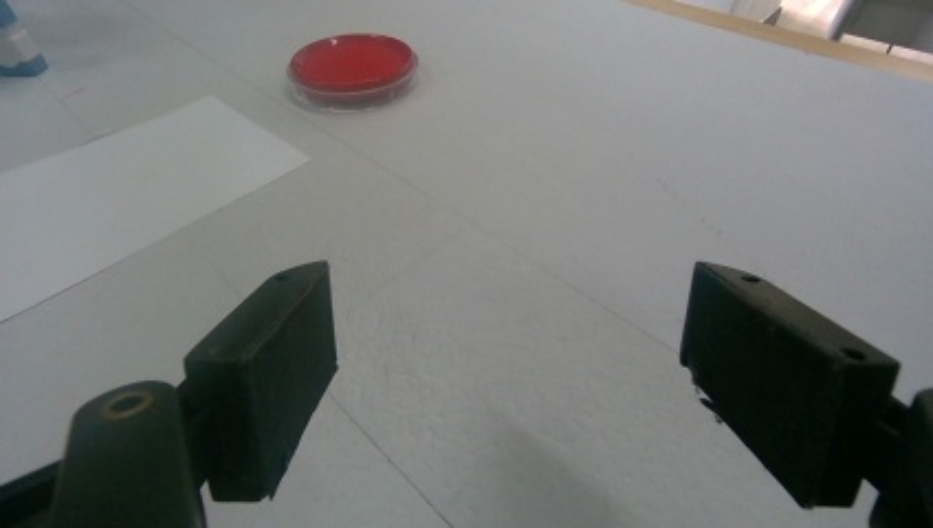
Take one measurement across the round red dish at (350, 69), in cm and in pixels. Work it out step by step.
Physical span ≈ 7.6 cm
Edges: (289, 68), (414, 68)
Apparent span = 414 - 289 = 125 px
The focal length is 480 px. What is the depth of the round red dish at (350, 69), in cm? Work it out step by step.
Depth = focal length × physical span / apparent span = 480 × 7.6 / 125 = 29.2 cm
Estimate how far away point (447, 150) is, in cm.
25.0
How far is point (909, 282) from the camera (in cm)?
18.8
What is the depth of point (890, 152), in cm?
24.9
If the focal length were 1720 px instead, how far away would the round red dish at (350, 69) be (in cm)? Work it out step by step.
Depth = focal length × physical span / apparent span = 1720 × 7.6 / 125 = 104.6 cm
